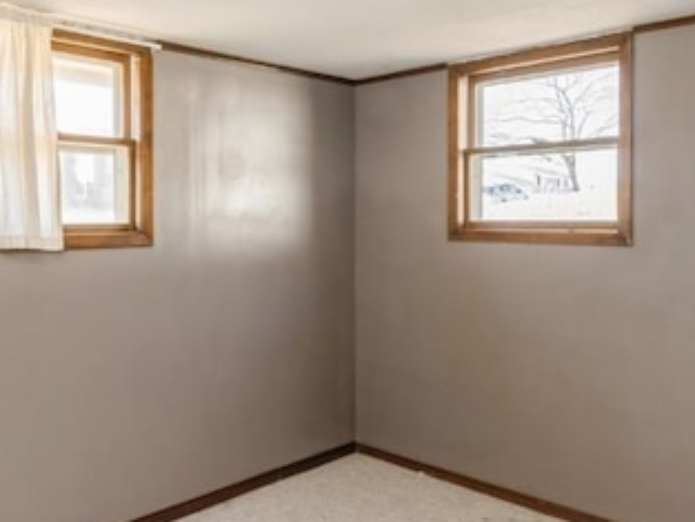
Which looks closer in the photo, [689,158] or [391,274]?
[689,158]

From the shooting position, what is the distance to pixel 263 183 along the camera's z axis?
13.3 ft

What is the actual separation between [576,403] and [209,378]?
185 centimetres

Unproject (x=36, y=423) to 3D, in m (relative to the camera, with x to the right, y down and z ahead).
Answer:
(-1.35, 0.71, 2.92)

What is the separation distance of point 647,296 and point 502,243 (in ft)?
2.42

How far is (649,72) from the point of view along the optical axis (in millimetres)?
3538

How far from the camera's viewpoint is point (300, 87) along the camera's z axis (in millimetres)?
4252

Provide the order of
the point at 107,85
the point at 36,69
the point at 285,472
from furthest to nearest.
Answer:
the point at 285,472 > the point at 107,85 > the point at 36,69

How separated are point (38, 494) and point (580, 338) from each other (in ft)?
8.82

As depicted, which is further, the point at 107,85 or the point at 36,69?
the point at 107,85

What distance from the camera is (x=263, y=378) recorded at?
4069 millimetres

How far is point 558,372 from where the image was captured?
3897 mm

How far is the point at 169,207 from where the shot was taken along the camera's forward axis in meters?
3.50

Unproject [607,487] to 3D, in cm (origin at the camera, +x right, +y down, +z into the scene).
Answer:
(121, 108, 377)

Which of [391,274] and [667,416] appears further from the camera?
[391,274]

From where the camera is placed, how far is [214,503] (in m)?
3.76

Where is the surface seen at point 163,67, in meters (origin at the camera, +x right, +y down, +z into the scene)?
(-0.93, -0.97, 3.41)

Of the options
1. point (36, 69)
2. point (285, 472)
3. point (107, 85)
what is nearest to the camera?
point (36, 69)

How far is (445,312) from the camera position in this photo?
4.28 m

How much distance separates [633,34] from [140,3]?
228 centimetres

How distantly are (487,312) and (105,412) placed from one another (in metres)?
2.12

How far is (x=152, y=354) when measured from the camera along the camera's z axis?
135 inches

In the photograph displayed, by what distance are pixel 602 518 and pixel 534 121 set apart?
6.65 ft
